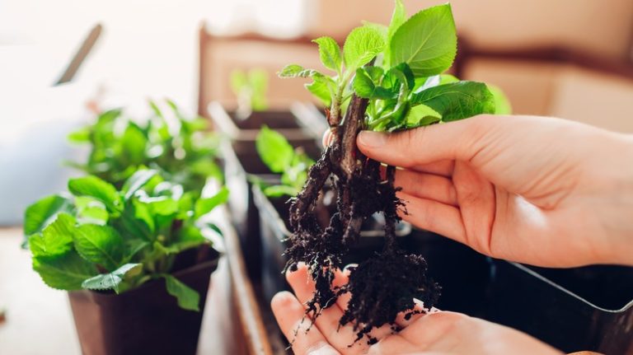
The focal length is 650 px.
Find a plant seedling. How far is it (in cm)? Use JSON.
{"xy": [118, 235], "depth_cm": 37.0}
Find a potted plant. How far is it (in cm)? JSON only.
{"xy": [151, 146], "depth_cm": 54.4}
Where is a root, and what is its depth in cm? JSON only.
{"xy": [334, 241], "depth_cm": 34.3}
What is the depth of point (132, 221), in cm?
38.3
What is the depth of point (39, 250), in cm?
36.3
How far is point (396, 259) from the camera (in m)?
0.332
